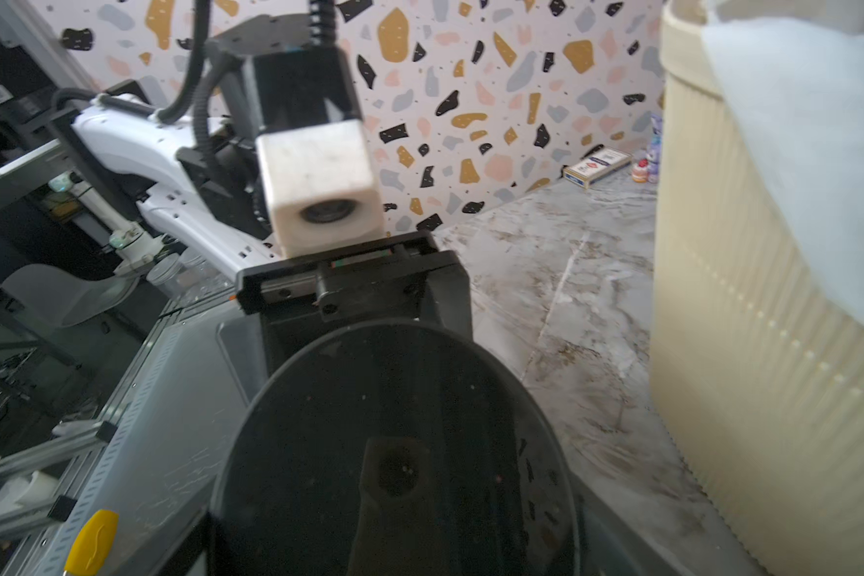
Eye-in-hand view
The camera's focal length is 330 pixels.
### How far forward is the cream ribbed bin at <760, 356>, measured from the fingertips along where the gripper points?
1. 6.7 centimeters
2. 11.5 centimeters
1.

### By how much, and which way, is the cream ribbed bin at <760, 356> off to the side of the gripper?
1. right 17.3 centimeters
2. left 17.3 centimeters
1.

